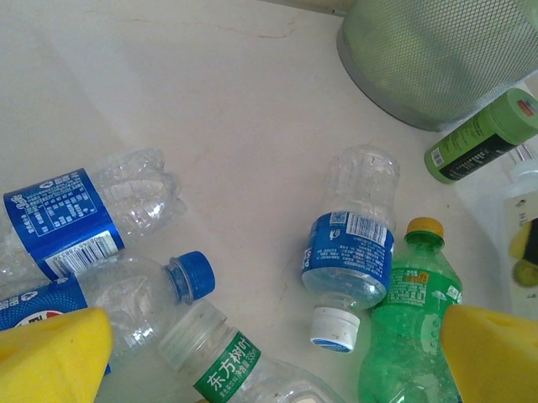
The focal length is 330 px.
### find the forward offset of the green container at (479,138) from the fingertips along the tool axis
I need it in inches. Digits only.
9.8

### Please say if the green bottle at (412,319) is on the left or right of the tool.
right

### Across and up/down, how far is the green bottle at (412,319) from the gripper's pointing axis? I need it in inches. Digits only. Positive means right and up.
3.7, -3.8

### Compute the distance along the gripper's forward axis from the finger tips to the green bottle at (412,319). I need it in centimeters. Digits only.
9.8

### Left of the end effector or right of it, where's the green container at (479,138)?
right

